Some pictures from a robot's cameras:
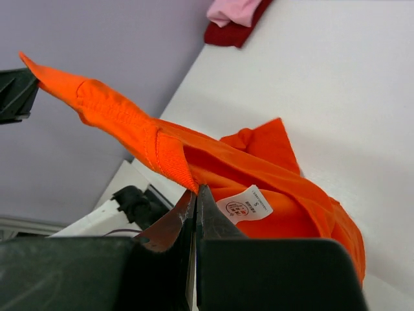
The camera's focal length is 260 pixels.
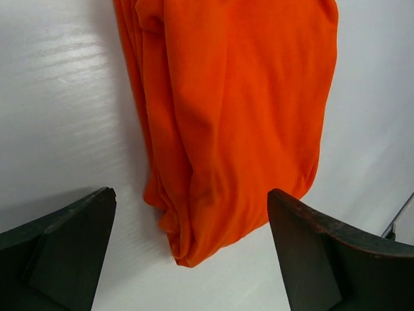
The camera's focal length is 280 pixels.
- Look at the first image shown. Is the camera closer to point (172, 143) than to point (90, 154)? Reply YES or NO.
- YES
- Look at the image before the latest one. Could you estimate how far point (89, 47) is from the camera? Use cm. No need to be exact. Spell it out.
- seventy centimetres
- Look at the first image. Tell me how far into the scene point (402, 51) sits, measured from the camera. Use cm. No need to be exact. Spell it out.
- fifty-three centimetres
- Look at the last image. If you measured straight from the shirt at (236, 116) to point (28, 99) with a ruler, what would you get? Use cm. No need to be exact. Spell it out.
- eleven centimetres
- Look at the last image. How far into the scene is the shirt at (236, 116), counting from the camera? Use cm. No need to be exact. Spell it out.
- seventeen centimetres
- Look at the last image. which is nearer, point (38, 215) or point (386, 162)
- point (38, 215)
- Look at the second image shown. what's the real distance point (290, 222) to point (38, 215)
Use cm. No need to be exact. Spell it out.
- twelve centimetres
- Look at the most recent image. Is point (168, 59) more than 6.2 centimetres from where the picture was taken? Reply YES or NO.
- YES
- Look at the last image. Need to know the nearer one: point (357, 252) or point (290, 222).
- point (357, 252)
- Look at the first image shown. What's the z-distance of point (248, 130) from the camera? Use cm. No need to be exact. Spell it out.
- sixty-six centimetres
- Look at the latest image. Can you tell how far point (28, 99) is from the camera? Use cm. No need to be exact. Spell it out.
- twelve centimetres
